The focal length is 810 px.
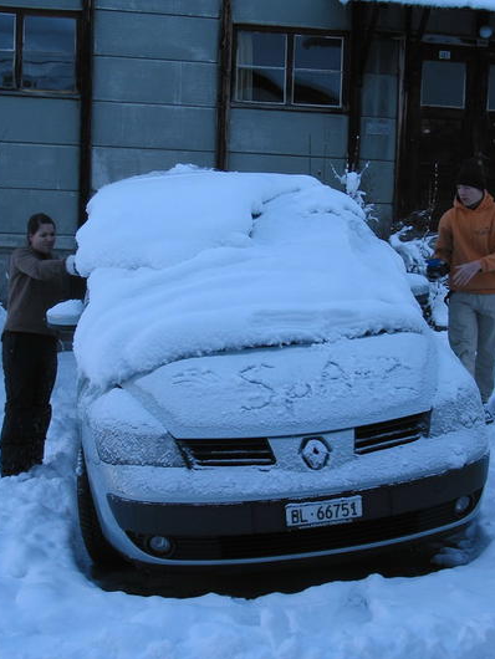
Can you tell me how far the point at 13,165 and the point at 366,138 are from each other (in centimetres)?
457

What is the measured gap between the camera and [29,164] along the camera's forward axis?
10.2m

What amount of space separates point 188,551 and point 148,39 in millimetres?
8434

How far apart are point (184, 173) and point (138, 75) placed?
18.1 feet

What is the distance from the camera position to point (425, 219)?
1077cm

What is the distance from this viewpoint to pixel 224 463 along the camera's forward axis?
9.97 feet

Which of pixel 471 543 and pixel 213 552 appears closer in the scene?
pixel 213 552

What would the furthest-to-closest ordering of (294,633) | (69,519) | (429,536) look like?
(69,519) > (429,536) > (294,633)

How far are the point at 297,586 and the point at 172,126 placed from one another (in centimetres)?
790

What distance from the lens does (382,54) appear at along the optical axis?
10574mm

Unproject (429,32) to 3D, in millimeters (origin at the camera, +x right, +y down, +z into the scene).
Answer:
(2437, -3967, 10656)

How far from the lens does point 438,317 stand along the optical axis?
865 cm

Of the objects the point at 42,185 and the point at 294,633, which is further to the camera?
the point at 42,185

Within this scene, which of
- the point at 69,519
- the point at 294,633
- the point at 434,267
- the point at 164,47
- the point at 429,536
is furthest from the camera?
the point at 164,47

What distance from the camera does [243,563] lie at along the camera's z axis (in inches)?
120

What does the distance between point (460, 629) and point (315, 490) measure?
683mm

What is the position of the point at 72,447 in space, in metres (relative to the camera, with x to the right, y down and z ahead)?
(-1.10, 0.74, 5.11)

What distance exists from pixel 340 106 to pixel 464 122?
5.95 ft

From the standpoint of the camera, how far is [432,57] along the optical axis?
10788 millimetres

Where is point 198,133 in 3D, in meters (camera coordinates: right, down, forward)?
(-0.63, -2.53, 10.36)

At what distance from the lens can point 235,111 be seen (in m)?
10.4

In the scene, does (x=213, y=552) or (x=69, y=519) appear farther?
(x=69, y=519)

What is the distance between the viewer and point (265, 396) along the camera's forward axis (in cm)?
311
